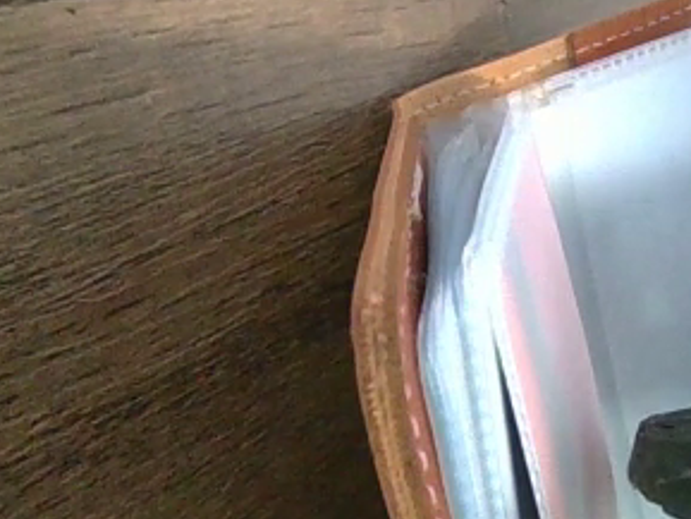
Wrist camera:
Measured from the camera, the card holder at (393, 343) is 3 inches away.
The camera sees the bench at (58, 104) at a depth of 4 inches.
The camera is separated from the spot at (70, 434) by 4 inches.
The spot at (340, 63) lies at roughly 5 inches from the camera.
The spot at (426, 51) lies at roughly 5 inches from the camera.
